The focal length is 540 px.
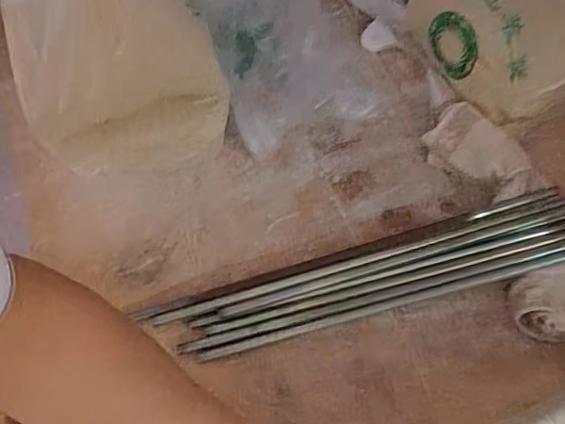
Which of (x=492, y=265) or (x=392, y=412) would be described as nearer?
(x=392, y=412)

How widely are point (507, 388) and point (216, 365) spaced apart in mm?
322

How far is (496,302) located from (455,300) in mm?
53

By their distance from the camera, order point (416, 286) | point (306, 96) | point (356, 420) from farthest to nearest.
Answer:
point (306, 96), point (416, 286), point (356, 420)

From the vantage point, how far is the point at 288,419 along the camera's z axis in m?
0.566

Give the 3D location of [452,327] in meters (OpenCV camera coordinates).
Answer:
(0.197, 0.134, 0.622)

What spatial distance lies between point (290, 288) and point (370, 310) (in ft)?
0.312

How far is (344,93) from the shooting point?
0.743 m

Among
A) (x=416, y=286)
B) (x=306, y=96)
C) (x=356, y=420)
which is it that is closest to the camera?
(x=356, y=420)

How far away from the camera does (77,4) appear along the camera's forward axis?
0.670 metres

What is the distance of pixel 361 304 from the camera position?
2.023 feet

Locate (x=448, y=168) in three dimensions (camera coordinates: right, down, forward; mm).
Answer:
(220, -58, 710)

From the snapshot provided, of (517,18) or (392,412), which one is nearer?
(392,412)

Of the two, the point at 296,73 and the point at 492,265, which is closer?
the point at 492,265

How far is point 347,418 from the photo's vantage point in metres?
0.568

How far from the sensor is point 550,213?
67.0 cm

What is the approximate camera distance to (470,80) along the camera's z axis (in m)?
0.725

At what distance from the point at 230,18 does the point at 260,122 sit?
19.2 centimetres

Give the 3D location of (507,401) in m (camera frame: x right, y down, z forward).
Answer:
(0.244, 0.206, 0.583)

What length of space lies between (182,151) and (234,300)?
205 mm

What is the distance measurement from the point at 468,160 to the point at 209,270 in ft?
1.186

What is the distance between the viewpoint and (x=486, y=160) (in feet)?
2.264

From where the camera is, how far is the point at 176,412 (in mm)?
384
